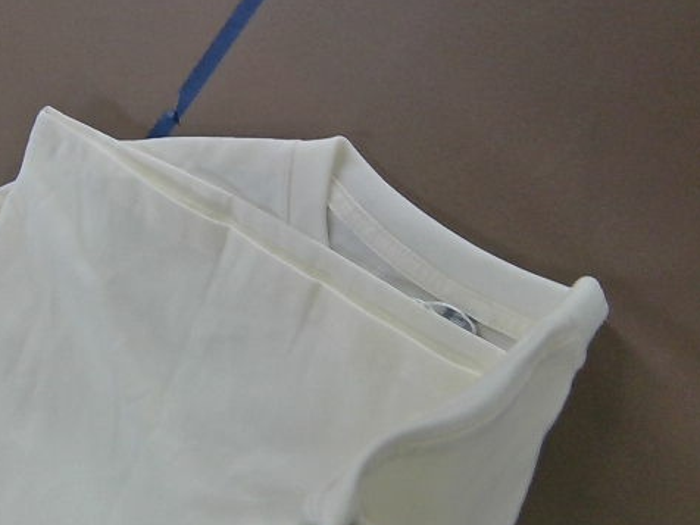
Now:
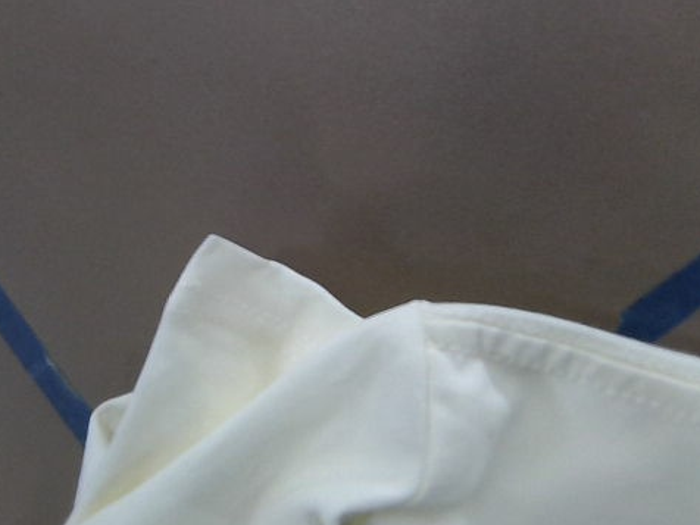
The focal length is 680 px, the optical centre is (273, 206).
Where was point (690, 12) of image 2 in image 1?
out of view
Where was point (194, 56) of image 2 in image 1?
[0, 21]
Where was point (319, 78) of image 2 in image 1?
[52, 18]
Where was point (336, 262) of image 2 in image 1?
[68, 103]
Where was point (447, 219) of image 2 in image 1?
[109, 69]
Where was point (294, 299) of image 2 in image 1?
[46, 120]
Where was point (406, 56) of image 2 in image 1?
out of view
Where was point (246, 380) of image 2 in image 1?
[27, 161]
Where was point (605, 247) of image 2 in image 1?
[169, 64]
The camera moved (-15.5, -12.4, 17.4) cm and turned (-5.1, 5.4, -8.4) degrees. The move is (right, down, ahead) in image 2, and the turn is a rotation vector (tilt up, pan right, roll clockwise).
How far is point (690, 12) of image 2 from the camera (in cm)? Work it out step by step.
Same point in image 1: out of view, so can't triangulate
Estimated depth ≈ 16.0 cm
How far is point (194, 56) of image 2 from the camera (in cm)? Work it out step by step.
Same point in image 1: (0, 21)
Lens distortion: small
Corrected for the turn = (0, 21) rotated by (5.1, -5.4, 8.4) degrees = (-50, -102)
Parallax in x = -50 − 194 = -244 px
Pixels from centre = -50 − 273 = -323 px
Depth = (focal length × move right − pixels from centre × move ahead) / parallax = (680 × (-15.5) − (-323) × 17.4) / (-244) = (-10540 − (-5620.2)) / (-244) = -4919.8 / (-244) = 20.2 cm
